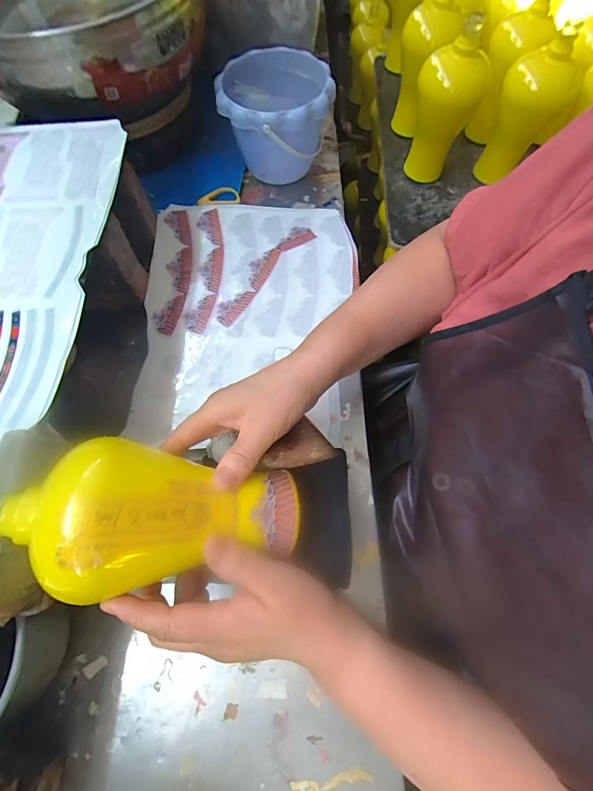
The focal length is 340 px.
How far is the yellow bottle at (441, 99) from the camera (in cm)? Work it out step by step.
Endpoints: (482, 20), (403, 169)
Physical span ≈ 28.5 cm
Span in pixels = √((482 − 403)² + (169 − 20)²) = 169 px
Distance from the camera = focal length × physical span ÷ span in pixels = 340 × 28.5 ÷ 169 = 57.3 cm
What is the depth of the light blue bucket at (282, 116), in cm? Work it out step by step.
Endpoints: (277, 46), (276, 185)
Physical span ≈ 20.8 cm
Span in pixels = √((277 − 276)² + (185 − 46)²) = 139 px
Distance from the camera = focal length × physical span ÷ span in pixels = 340 × 20.8 ÷ 139 = 50.9 cm
